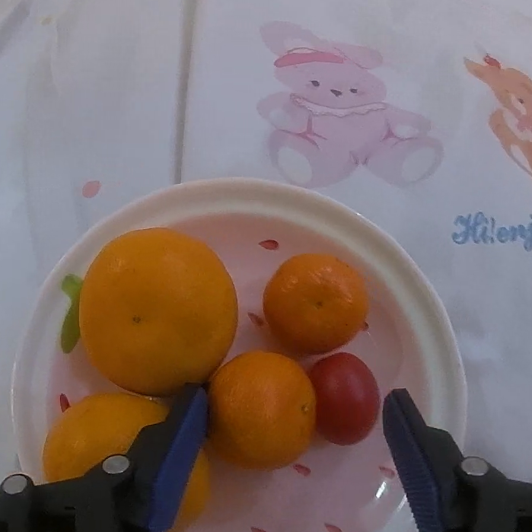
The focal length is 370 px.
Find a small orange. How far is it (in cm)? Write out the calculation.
Pixel: (316, 297)
Opposite edges: (263, 303), (368, 303)
Apparent size = 368 − 263 = 105 px
Physical size ≈ 4.3 cm
Distance from the camera = focal length × physical size / apparent size = 370 × 4.3 / 105 = 15.2 cm
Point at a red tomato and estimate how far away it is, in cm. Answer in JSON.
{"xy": [346, 388], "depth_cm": 14.3}
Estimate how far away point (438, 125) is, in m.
0.21
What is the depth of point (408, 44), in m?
0.23
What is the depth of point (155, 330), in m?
0.11
